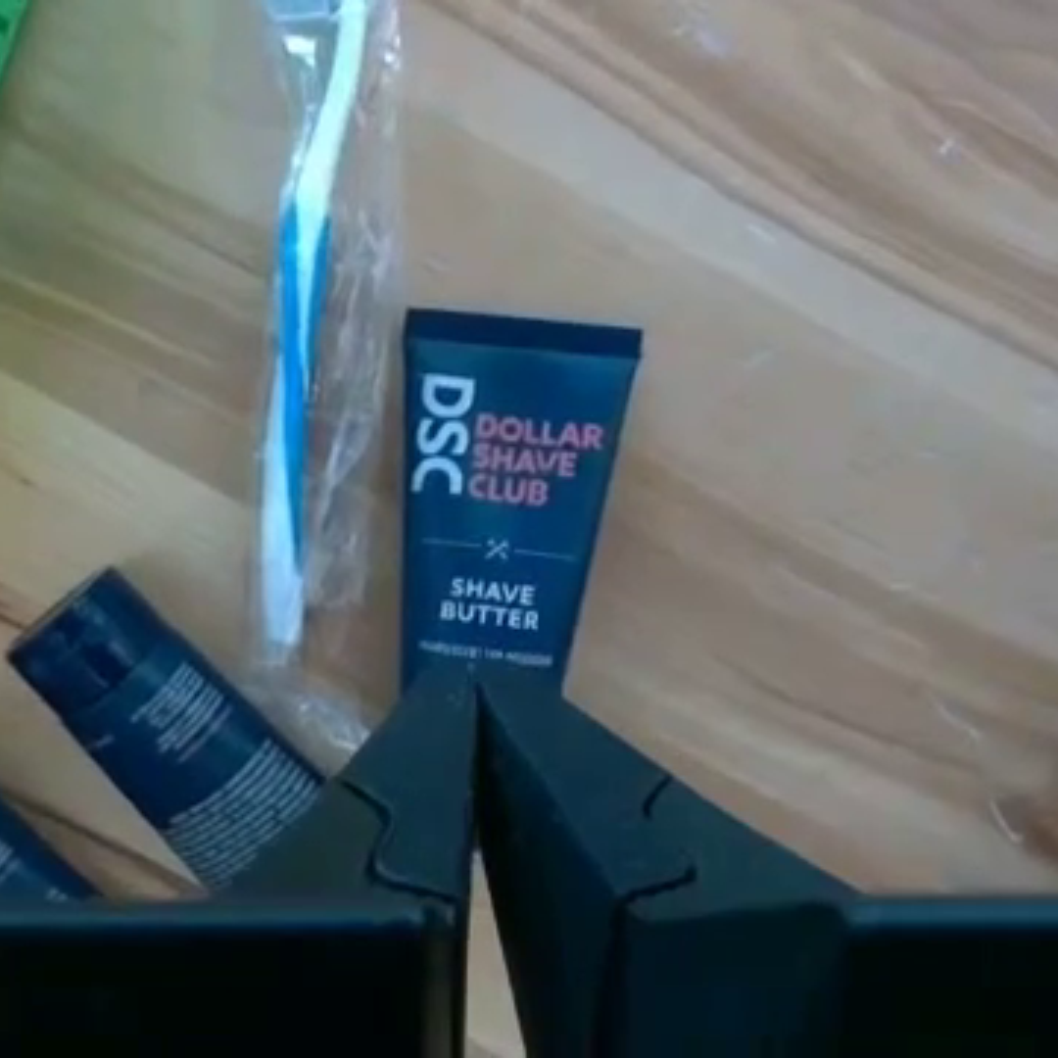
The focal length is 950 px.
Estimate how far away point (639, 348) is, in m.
0.188
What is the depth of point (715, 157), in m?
0.180
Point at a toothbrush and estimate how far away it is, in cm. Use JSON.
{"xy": [304, 230], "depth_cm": 19.0}
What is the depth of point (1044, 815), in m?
0.195
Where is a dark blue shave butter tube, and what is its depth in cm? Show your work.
Pixel: (160, 718)
Edge pixels: (109, 775), (215, 674)
Span in pixels = sqrt((215 - 109)**2 + (775 - 674)**2) = 146 px
True span ~ 2.9 cm
Depth = focal length * true span / span in pixels = 950 * 2.9 / 146 = 18.9 cm
